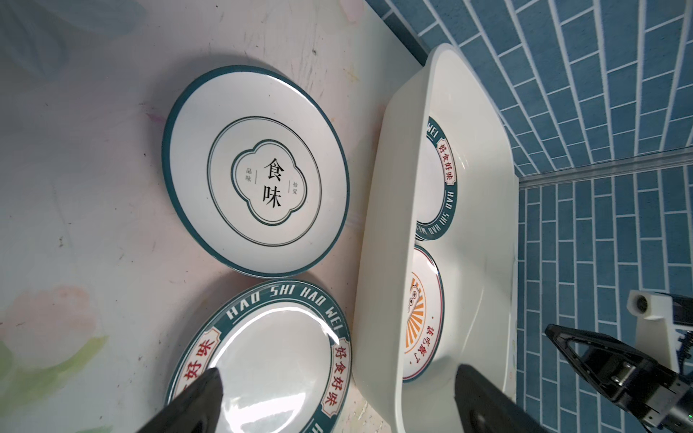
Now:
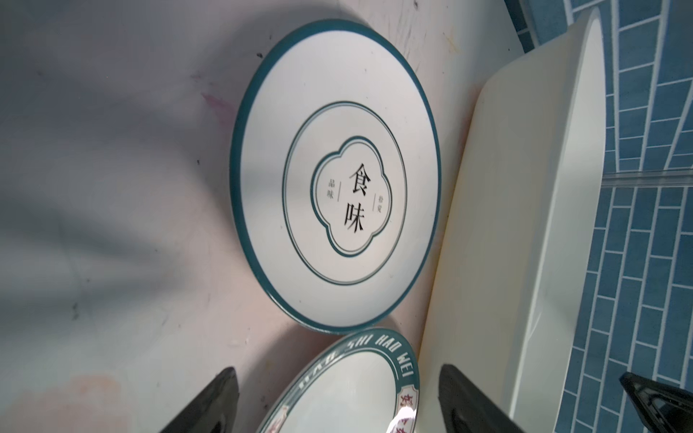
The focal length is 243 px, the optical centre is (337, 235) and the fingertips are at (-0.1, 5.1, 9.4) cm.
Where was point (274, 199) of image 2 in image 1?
[201, 180]
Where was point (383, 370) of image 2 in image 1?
[313, 321]
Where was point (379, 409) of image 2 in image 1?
[315, 354]
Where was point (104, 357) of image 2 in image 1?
[79, 275]
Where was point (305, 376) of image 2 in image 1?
[231, 306]
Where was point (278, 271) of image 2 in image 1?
[204, 226]
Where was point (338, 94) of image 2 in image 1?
[248, 111]
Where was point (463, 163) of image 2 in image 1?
[377, 162]
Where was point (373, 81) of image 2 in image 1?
[277, 102]
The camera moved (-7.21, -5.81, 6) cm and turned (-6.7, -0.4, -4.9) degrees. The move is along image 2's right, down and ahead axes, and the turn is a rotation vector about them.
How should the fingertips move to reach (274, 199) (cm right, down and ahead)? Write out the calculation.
In image 1: (201, 180)
Lens distortion: small
Without the rotation = (201, 180) rotated by (6.7, 0.4, 4.9) degrees = (205, 138)
Parallax in x = 205 - 274 = -69 px
Pixels from centre = 205 - 337 = -132 px
Depth = (focal length * move right - pixels from centre * move ahead) / parallax = (243 * (-7.21) - (-132) * 6) / (-69) = (-1752.03 - (-792)) / (-69) = -960.03 / (-69) = 13.9 cm
Right of the camera ~ -3.6 cm
Down from the camera ~ -1.9 cm
From the fingertips = (right, down, depth) - fingertips = (-3.6, -1.9, 13.9) - (-0.1, 5.1, 9.4) = (-3.5, -7.0, 4.5) cm
Would closing now pinch that exact spot? no
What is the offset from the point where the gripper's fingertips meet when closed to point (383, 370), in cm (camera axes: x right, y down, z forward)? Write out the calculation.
In image 1: (313, 321)
Lens distortion: small
Without the rotation = (313, 321) rotated by (6.7, 0.4, 4.9) degrees = (310, 288)
Parallax in y = 288 - 370 = -82 px
Pixels from centre = 288 - 235 = 53 px
Depth = (focal length * move down - pixels from centre * move ahead) / parallax = (243 * (-5.81) - 53 * 6) / (-82) = (-1411.83 - 318) / (-82) = -1729.83 / (-82) = 21.1 cm
Right of the camera ~ 4.0 cm
Down from the camera ~ 10.8 cm
From the fingertips = (right, down, depth) - fingertips = (4.0, 10.8, 21.1) - (-0.1, 5.1, 9.4) = (4.1, 5.7, 11.7) cm
Would closing now pinch that exact spot? no
